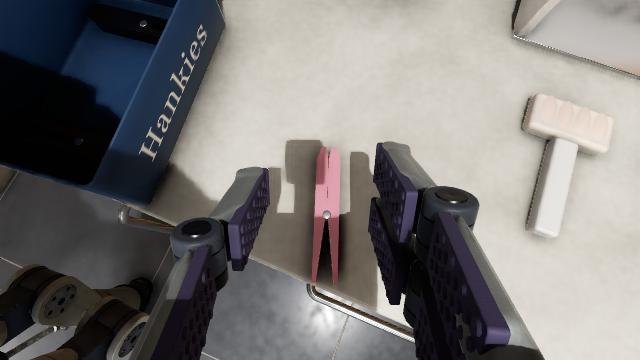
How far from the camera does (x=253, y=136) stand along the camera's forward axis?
23.8cm

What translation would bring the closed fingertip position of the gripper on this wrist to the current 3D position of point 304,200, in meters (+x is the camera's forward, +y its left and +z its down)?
(0.096, 0.011, 0.004)

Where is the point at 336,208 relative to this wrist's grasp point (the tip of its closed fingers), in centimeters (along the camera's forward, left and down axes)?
(8.2, -1.1, 0.8)

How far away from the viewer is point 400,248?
11.3cm

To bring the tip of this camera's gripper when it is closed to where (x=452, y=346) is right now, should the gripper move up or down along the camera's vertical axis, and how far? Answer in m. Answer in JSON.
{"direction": "down", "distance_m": 0.023}

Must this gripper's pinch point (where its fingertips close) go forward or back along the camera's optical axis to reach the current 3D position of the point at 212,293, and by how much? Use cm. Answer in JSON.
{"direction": "back", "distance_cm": 4.1}

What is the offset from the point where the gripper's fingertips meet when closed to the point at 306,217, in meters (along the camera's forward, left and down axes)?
(0.093, 0.009, 0.015)

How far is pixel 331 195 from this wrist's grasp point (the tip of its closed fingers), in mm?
84

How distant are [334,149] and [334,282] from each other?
87mm

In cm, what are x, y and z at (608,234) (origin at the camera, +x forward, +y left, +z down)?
(21.8, -19.5, 3.7)

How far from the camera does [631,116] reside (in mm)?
240

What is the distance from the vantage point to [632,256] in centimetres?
21.5

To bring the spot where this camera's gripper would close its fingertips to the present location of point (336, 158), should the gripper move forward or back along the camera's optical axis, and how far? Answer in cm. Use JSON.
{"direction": "forward", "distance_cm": 9.0}

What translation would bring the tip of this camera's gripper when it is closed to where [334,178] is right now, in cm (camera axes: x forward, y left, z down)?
(8.7, -1.0, -1.2)

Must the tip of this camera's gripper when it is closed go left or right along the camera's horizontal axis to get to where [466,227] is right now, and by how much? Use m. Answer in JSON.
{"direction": "right", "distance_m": 0.035}

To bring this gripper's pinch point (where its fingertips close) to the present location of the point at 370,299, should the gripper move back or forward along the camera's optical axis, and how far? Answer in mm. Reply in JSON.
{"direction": "forward", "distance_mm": 79}

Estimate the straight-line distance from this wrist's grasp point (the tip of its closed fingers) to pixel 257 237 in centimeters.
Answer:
10.3

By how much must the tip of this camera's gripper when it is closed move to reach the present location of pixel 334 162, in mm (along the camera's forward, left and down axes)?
(90, -10, -23)
